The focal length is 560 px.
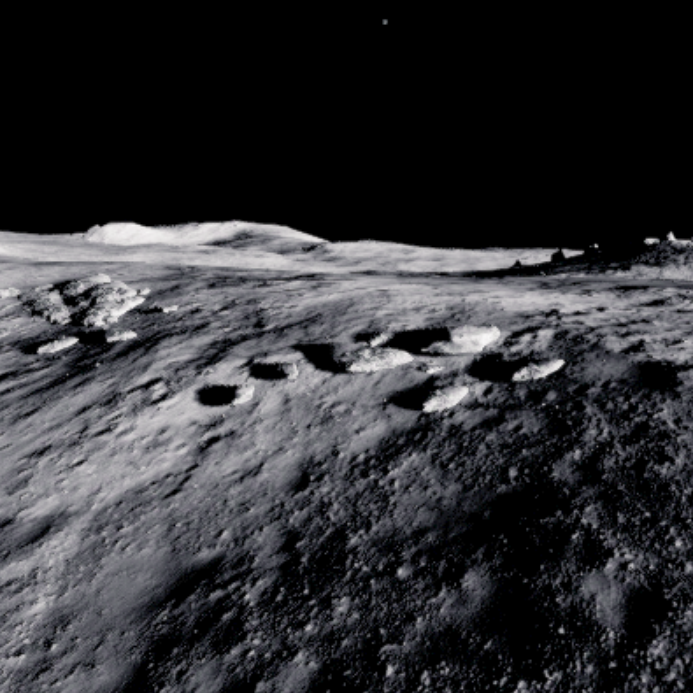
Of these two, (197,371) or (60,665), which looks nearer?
(60,665)

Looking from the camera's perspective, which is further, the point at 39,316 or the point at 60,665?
the point at 39,316

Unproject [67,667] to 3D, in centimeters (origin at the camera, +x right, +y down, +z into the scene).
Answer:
(-323, 371, 622)

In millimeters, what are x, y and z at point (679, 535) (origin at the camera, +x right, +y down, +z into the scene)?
(3799, 2191, 6959)

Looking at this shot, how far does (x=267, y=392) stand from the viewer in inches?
471

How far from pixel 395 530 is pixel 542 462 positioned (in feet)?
8.40

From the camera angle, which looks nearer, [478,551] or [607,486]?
[478,551]

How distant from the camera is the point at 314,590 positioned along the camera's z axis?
22.6ft

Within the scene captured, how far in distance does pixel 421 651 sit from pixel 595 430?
4.94 m

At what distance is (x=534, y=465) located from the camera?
8.63 meters

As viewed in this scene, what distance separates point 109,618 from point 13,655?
1.15 m

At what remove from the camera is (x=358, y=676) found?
5720 mm

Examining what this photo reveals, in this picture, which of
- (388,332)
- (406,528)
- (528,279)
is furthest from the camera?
(528,279)

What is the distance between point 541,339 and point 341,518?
300 inches

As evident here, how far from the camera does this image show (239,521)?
327 inches

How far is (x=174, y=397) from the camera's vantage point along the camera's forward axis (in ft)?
39.1

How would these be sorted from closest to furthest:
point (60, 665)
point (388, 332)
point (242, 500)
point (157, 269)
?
point (60, 665)
point (242, 500)
point (388, 332)
point (157, 269)

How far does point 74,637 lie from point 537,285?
1092 inches

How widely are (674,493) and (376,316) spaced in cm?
941

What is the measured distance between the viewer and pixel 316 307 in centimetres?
1770

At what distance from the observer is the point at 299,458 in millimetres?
9709

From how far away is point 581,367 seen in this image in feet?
38.5

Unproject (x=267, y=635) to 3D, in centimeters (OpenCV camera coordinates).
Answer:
(-92, 328, 633)
